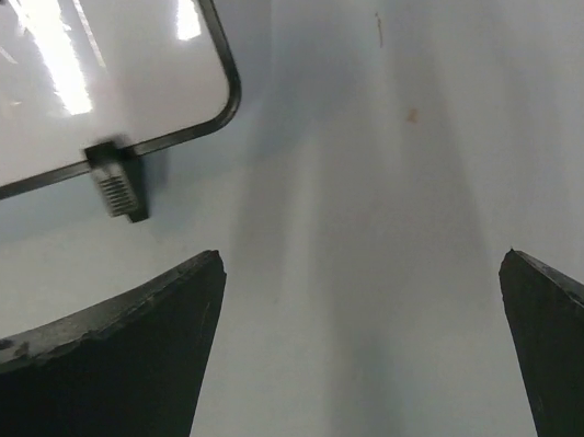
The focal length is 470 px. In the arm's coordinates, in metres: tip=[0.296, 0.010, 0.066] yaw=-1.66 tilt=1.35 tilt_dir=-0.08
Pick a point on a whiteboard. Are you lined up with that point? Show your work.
Whiteboard: at (61, 46)
Where the gripper would land if lowered vertically: (367, 307)
Offset right in the image ≈ -0.119 m
Offset up in the image ≈ 0.087 m
Image right, in the arm's axes = (cos(yaw), sin(yaw)) = (cos(-1.66), sin(-1.66)) = (-0.089, -0.996)
Image up, in the arm's axes = (-sin(yaw), cos(yaw)) = (0.996, -0.089)
Move = offset right · image right + offset up · image up = -0.119 · (-0.089, -0.996) + 0.087 · (0.996, -0.089) = (0.097, 0.111) m
Goal = tip + move = (0.296, 0.010) + (0.097, 0.111) = (0.393, 0.121) m
Distance to move = √(0.097² + 0.111²) = 0.147 m
Lined up (within 0.02 m)? 0.147 ≥ 0.02, so no
